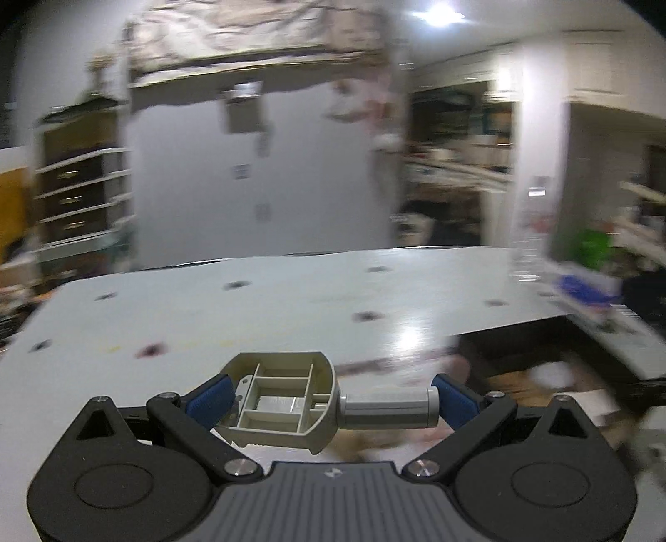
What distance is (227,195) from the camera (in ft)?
3.657

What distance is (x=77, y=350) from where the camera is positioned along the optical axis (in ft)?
1.038

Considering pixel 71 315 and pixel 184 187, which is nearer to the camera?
pixel 71 315

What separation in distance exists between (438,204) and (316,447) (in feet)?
4.334

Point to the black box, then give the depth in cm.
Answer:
(554, 355), 31.8 cm

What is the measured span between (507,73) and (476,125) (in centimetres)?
106.8

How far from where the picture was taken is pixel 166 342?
0.353m

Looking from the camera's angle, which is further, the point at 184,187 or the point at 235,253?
the point at 235,253

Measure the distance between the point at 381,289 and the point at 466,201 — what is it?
102.8 centimetres

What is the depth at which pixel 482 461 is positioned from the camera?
0.058 m

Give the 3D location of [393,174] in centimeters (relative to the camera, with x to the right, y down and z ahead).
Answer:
(26.0, -55.4, 123.6)

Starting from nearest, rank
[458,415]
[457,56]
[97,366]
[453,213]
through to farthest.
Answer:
[458,415]
[97,366]
[453,213]
[457,56]

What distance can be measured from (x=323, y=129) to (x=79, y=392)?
3.813 feet

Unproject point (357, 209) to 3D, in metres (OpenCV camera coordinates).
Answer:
(0.105, -0.400, 1.270)

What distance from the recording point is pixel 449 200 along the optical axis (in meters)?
1.252

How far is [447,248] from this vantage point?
2.317 ft

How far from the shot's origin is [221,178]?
1077 millimetres

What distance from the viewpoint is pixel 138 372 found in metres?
0.299
